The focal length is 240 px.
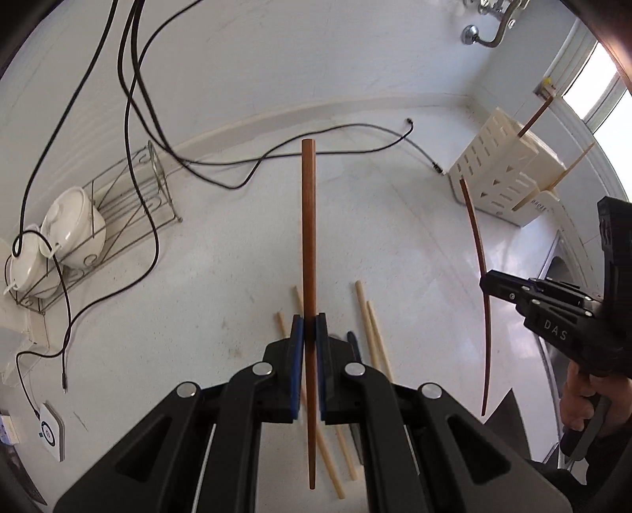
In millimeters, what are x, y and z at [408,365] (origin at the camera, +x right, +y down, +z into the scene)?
(112, 118, 253)

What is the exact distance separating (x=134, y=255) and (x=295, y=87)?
1.097 feet

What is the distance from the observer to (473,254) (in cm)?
32.2

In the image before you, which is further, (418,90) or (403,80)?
(418,90)

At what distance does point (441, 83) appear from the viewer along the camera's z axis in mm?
418

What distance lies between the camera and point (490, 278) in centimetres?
17.2

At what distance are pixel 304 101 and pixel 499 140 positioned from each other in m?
0.308

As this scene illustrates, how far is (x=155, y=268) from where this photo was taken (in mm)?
255

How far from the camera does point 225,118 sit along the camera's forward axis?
29.1 centimetres

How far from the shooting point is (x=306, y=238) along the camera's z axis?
0.371ft

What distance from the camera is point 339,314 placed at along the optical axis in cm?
26.6

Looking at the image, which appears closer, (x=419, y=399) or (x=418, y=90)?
(x=419, y=399)

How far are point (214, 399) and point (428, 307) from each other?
0.279 meters

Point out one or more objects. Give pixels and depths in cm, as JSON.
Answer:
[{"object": "dark chopstick", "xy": [308, 252], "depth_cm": 11.3}]

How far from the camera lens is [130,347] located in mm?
217

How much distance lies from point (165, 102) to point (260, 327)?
300 millimetres

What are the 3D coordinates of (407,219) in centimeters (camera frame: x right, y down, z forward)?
(13.5, -6.5, 32.4)

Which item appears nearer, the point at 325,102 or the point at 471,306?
the point at 471,306
